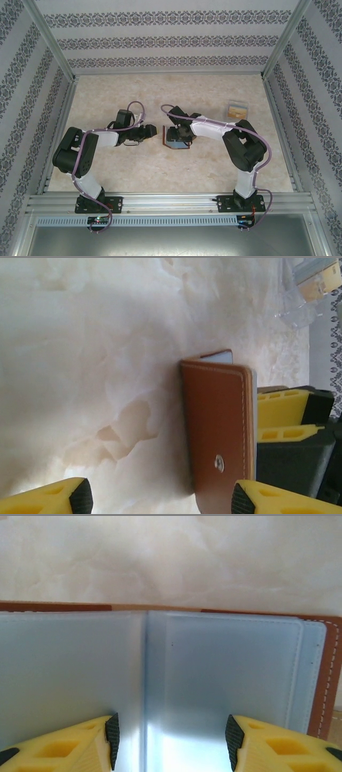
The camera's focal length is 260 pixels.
I'm trying to figure out if point column 147, row 299 or point column 239, row 401 is closer to the camera. Which? That's point column 239, row 401.
the depth at point column 143, row 497, in centimetres? Point column 143, row 497 sits about 14.9 cm away.
Camera distance of point column 13, row 400, in centimetres? Point column 13, row 400 sits about 9.2 cm away.
Point column 304, row 500 and point column 246, row 345: which one is nearer to the camera? Closer: point column 304, row 500
In this photo, does point column 197, row 360 lie less than 35 cm from the point the shot was taken from? True or false? True
How far is it from point column 13, row 400 over to point column 246, row 345, in centimetres? 24.0 cm or so.
